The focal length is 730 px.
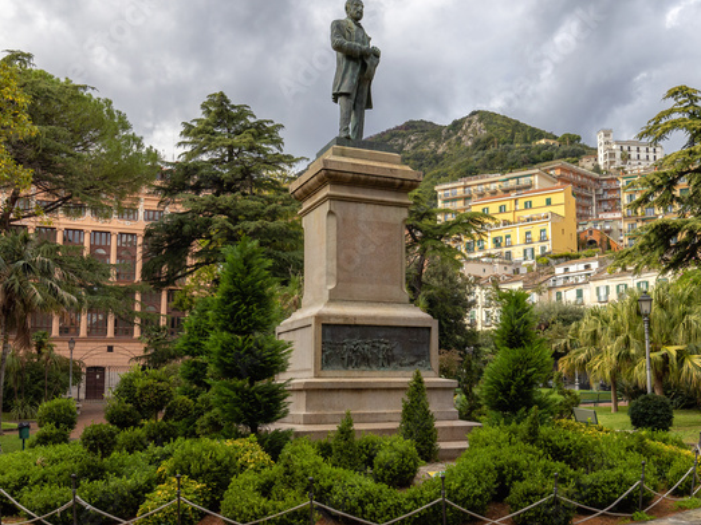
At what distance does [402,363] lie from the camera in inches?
438

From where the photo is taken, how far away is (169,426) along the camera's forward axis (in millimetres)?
11220

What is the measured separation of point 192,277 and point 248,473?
2919 cm

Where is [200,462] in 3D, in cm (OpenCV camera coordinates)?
(-150, 204, 749)

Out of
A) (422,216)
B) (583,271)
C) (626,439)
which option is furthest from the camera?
(583,271)

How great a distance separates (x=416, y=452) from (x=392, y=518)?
151cm

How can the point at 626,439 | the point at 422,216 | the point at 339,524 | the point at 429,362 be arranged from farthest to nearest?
the point at 422,216 → the point at 429,362 → the point at 626,439 → the point at 339,524

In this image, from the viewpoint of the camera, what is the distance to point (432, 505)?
644cm

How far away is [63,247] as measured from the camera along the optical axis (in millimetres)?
38246

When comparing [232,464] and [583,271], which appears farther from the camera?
[583,271]

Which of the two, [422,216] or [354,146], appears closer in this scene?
[354,146]

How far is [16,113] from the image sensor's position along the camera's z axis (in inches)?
833

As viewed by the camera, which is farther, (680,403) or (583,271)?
(583,271)

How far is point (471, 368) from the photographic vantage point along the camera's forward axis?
23.5m

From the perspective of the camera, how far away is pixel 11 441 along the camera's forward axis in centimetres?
2383

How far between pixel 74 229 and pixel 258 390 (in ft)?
218

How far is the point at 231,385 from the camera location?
9308mm

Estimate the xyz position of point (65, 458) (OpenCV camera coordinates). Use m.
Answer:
(-3.53, 2.47, 9.44)

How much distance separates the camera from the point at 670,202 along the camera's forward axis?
34246mm

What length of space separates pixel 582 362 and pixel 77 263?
24049mm

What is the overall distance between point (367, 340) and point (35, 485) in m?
4.78

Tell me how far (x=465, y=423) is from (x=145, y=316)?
29073 mm

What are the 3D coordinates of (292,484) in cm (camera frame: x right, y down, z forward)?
(-55, 219, 717)
